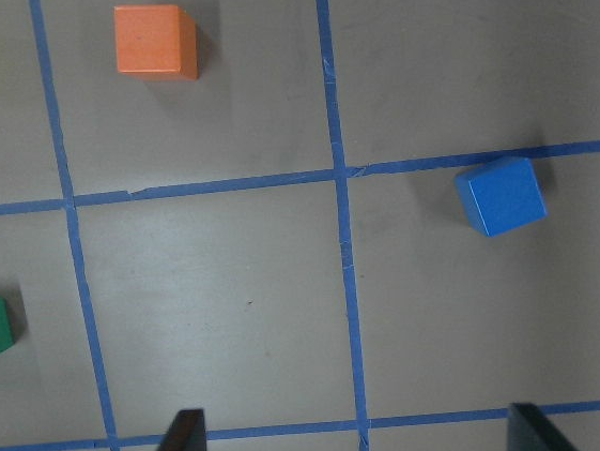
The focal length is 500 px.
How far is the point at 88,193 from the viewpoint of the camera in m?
0.453

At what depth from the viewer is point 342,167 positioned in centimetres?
43.5

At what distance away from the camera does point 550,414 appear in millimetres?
455

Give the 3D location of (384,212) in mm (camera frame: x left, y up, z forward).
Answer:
(-75, 11, 438)

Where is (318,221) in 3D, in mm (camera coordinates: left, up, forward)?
(-16, 4, 443)

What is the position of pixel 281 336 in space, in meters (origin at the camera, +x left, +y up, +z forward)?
(0.017, -0.104, 0.462)

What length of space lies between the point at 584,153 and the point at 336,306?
0.828 feet

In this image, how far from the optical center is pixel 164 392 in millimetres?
477

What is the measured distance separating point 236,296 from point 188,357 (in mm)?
76

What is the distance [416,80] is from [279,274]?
20.6 centimetres

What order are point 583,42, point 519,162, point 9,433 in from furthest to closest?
point 9,433
point 583,42
point 519,162

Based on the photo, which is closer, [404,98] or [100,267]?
[404,98]

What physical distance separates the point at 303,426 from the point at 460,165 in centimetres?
28.4

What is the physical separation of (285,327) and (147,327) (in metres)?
0.129

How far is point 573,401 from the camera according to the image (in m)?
0.451

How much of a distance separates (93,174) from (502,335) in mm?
396

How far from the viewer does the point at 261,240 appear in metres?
0.449

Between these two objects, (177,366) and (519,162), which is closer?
(519,162)

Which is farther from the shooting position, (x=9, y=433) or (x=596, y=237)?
(x=9, y=433)

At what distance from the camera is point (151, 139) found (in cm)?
44.2

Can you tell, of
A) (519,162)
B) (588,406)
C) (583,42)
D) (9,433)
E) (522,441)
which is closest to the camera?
(522,441)

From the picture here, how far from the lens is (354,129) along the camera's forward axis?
0.429 meters

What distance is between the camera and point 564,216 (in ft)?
1.403
